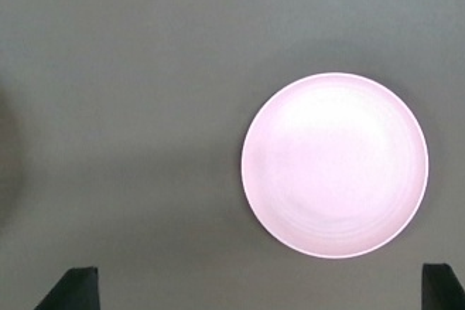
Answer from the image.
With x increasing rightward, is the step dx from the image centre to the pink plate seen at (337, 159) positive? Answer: yes
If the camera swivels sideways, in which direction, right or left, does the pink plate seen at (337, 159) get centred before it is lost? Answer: right
